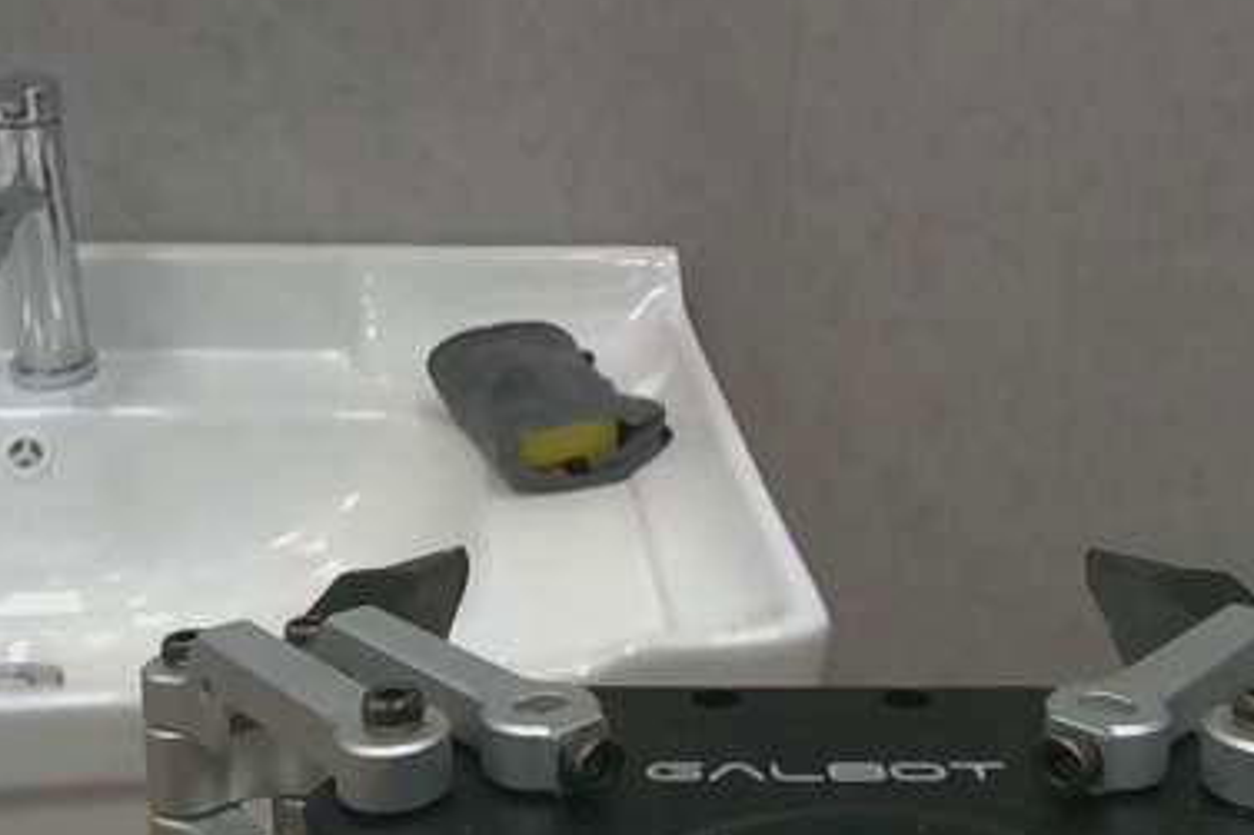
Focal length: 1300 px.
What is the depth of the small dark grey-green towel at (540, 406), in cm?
75.5
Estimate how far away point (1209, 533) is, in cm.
109.7
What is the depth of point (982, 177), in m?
0.973
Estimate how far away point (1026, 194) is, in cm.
98.3
